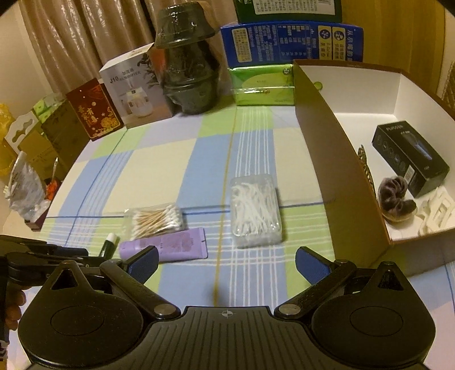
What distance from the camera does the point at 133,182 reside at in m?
0.363

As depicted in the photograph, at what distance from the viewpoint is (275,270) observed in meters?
0.220

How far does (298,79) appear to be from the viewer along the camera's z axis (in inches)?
11.90

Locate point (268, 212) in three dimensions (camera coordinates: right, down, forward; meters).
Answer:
(0.050, 0.019, 0.245)

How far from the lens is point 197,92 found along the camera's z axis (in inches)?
16.49

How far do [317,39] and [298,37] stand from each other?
0.039m

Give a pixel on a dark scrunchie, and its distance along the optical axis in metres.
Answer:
(395,196), 0.200 metres

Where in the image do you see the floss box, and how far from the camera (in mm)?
(256, 210), 248 mm

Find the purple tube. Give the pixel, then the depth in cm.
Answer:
[168, 244], 25.0 cm

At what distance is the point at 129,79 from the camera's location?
1.306ft

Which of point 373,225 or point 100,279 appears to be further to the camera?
point 373,225

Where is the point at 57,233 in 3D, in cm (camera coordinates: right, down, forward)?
(-33.6, 7.4, 32.2)

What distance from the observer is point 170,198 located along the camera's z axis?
0.319m

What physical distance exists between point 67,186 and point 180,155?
0.994 feet

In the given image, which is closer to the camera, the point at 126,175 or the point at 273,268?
the point at 273,268

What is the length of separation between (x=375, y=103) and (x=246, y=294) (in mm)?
443

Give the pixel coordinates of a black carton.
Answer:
(410,159)

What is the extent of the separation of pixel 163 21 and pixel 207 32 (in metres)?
0.091

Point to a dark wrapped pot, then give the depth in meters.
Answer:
(187, 62), 0.373 meters

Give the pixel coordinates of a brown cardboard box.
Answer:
(338, 159)

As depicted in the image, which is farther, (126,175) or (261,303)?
(126,175)

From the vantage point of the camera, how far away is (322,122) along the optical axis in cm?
22.0

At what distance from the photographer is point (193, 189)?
0.322m
